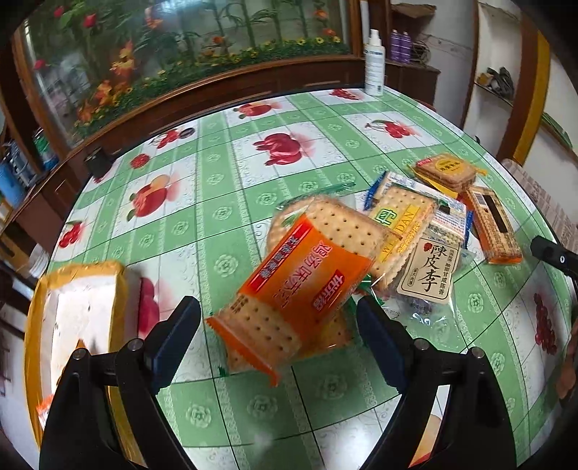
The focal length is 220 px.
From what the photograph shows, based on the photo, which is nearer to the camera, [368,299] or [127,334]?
[368,299]

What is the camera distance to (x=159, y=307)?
18.2 cm

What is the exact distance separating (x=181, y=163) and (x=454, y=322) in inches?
16.06

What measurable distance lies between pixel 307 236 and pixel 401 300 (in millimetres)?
97

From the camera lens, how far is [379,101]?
0.396 metres

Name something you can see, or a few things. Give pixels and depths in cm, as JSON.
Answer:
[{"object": "orange cracker pack", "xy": [307, 286], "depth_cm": 12.5}]

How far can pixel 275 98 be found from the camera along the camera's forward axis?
0.440 m

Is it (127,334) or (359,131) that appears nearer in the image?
(127,334)

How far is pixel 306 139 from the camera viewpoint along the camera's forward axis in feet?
1.024

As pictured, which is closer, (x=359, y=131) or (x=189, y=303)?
(x=189, y=303)

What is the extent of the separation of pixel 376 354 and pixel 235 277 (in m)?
0.138

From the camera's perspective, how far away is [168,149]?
1.224 feet

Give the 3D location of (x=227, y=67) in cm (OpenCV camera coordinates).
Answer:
(-25.3, -84.7, 85.0)

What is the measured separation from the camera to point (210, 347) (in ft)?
0.511

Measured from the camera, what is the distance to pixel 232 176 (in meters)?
0.280

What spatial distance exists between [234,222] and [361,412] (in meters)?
0.208

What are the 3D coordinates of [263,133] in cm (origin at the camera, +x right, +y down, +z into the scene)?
(-2.3, -17.1, 33.8)

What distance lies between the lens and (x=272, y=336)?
11.7 centimetres
